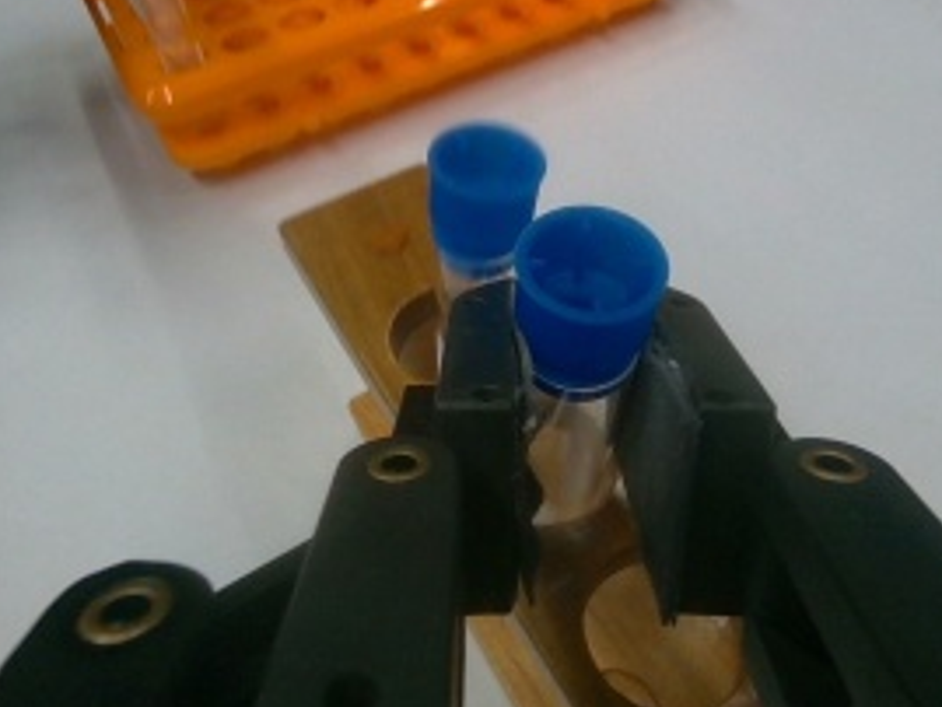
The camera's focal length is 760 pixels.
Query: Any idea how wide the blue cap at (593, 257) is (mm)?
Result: 14 millimetres
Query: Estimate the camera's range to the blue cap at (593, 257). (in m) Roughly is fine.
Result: 0.08 metres
